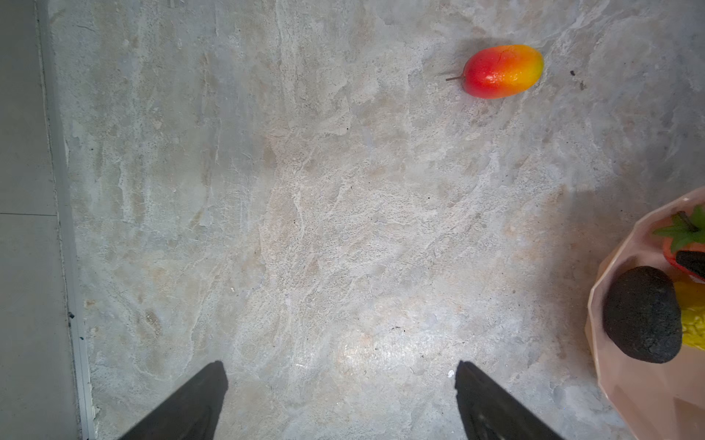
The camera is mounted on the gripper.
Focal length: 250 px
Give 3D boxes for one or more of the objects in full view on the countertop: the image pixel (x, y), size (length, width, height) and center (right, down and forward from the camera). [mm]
- red yellow mango: [499, 71]; [73, 44, 34]; [154, -141, 270] mm

